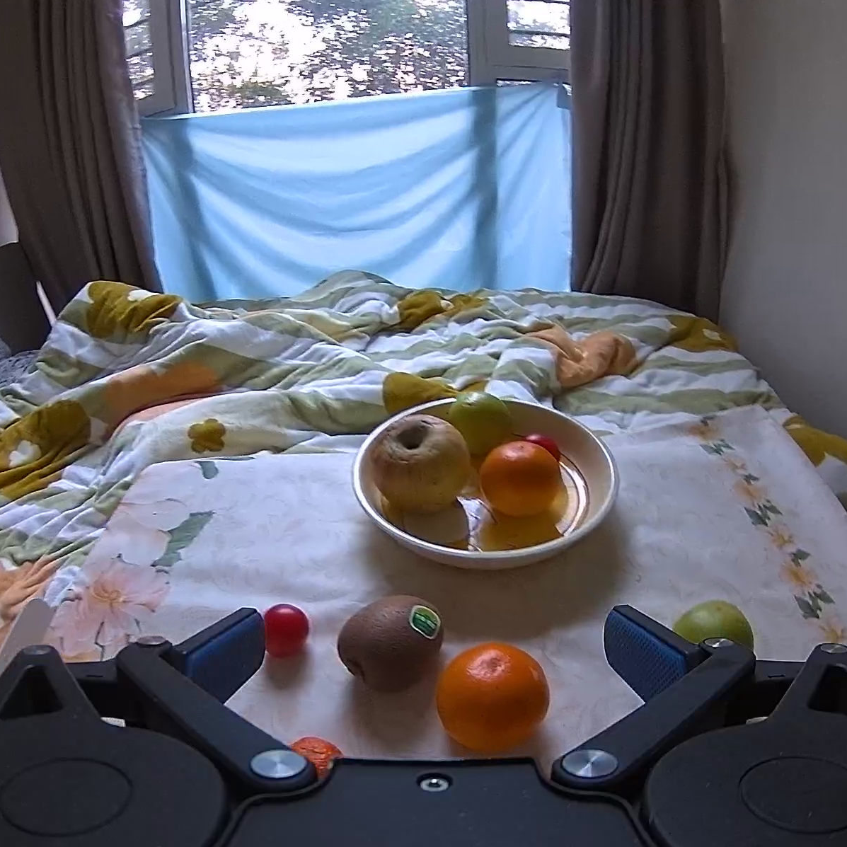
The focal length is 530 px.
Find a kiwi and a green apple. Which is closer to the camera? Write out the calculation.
Kiwi: at (390, 642), depth ≈ 26.5 cm
Green apple: at (481, 421), depth ≈ 41.3 cm
Depths: 26.5 < 41.3
Closer to the camera: kiwi
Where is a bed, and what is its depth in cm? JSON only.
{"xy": [265, 352], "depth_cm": 95.6}
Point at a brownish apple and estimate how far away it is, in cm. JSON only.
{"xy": [421, 461], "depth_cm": 34.9}
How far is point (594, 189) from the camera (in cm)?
122.2
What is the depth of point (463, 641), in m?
0.31
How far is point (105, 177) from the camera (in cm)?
106.3
